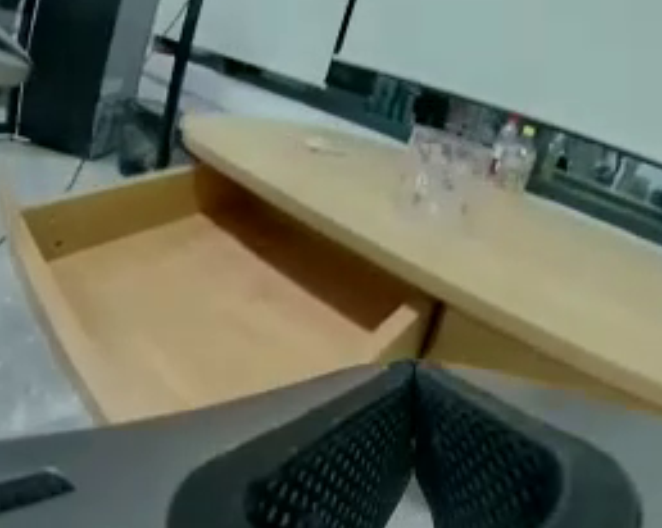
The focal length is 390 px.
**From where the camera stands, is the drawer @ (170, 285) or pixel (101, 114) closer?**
the drawer @ (170, 285)

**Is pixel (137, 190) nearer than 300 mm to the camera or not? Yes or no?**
no

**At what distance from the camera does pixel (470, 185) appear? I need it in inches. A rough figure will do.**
14 in

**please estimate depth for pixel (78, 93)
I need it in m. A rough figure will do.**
1.32 m

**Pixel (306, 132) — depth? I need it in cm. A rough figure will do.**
68 cm

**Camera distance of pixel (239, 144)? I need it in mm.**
462 mm

